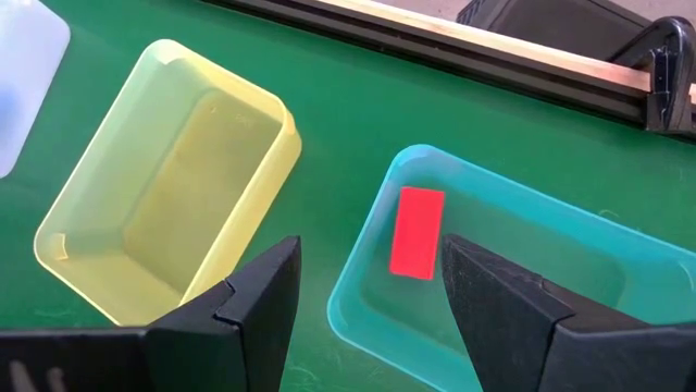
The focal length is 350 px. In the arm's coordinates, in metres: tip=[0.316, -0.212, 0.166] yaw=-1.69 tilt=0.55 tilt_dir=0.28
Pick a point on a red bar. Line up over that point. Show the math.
Red bar: at (417, 231)
Going straight down, the gripper lands at: (408, 244)
Gap right in the image ≈ 0.006 m
Gap up in the image ≈ 0.010 m
Image right, in the arm's axes = (cos(yaw), sin(yaw)) = (cos(-1.69), sin(-1.69)) = (-0.119, -0.993)
Image up, in the arm's axes = (-sin(yaw), cos(yaw)) = (0.993, -0.119)
Move = gap right × image right + gap up × image up = 0.006 × (-0.119, -0.993) + 0.010 × (0.993, -0.119) = (0.009, -0.007) m
Target = tip + move = (0.316, -0.212) + (0.009, -0.007) = (0.325, -0.219) m
Distance to move = √(0.009² + (-0.007)²) = 0.011 m
Lined up to begin with (within 0.02 m)? 0.011 < 0.02, so yes
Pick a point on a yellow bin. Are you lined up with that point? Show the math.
Yellow bin: at (163, 207)
Going straight down, the gripper lands at: (408, 244)
Gap right in the image ≈ -0.226 m
Gap up in the image ≈ 0.032 m
Image right, in the arm's axes = (cos(yaw), sin(yaw)) = (cos(-1.69), sin(-1.69)) = (-0.119, -0.993)
Image up, in the arm's axes = (-sin(yaw), cos(yaw)) = (0.993, -0.119)
Move = gap right × image right + gap up × image up = -0.226 × (-0.119, -0.993) + 0.032 × (0.993, -0.119) = (0.059, 0.221) m
Target = tip + move = (0.316, -0.212) + (0.059, 0.221) = (0.375, 0.009) m
Distance to move = √(0.059² + 0.221²) = 0.229 m
Lined up (within 0.02 m)? 0.229 ≥ 0.02, so no
